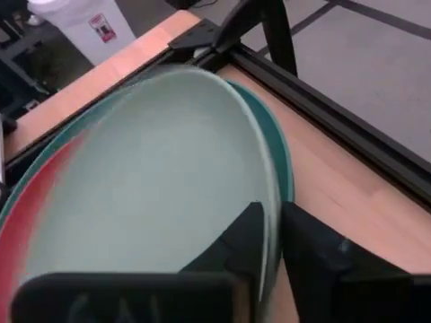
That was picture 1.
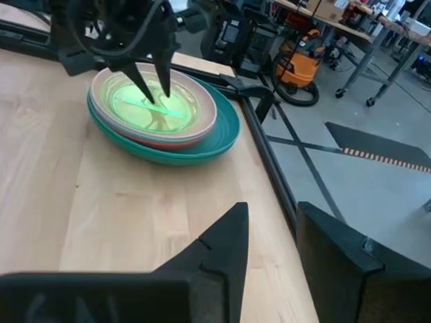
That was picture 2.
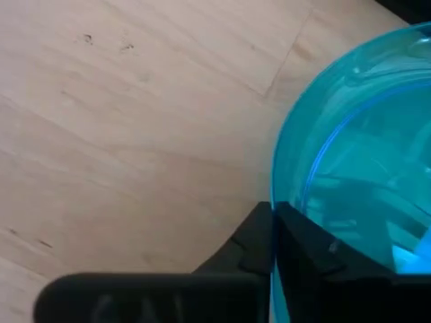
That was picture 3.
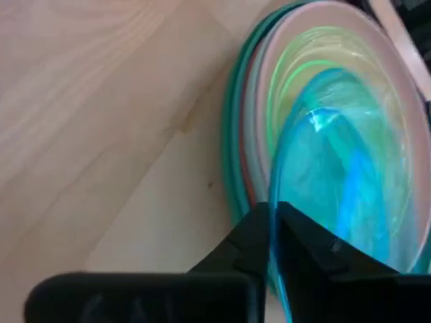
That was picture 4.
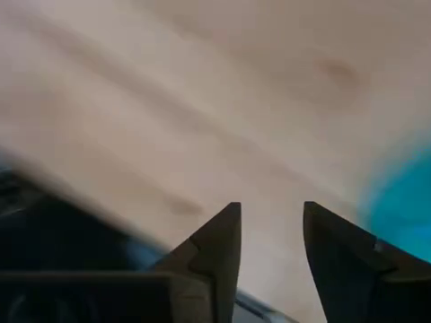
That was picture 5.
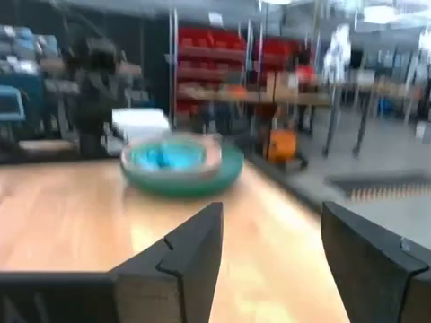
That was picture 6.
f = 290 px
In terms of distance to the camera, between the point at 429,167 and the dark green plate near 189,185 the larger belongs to the point at 429,167.
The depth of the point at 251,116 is 3.60 meters.
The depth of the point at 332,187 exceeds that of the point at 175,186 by 2.28 meters.
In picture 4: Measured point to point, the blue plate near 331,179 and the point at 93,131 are 0.15 meters apart.
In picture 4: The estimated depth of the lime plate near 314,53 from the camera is 0.19 meters.
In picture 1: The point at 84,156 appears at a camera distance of 0.26 meters.
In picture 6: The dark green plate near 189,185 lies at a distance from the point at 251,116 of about 3.19 meters.
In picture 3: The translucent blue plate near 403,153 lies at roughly 0.11 meters from the camera.
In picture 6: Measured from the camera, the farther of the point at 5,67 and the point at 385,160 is the point at 385,160.
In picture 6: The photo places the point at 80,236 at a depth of 0.42 meters.
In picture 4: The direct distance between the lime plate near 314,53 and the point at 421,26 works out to 2.64 meters.
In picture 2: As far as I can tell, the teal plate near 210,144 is 0.49 meters from the camera.
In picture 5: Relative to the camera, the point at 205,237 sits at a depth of 0.08 meters.
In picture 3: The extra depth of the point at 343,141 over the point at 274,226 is 0.03 meters.
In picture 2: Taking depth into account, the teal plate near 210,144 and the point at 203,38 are 2.93 meters apart.
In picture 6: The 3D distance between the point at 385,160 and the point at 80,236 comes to 3.98 meters.
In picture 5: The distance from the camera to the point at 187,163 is 0.26 meters.
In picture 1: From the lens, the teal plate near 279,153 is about 0.19 meters away.
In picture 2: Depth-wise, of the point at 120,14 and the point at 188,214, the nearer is the point at 120,14.
